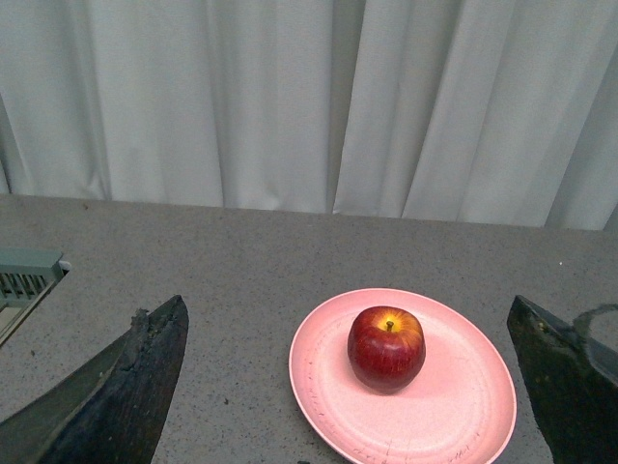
Edge to edge, the apple spans 7.3 cm.
The camera's distance to the plate comes out to 37.4 cm.
Measured from the camera, the apple is 36.0 cm away.
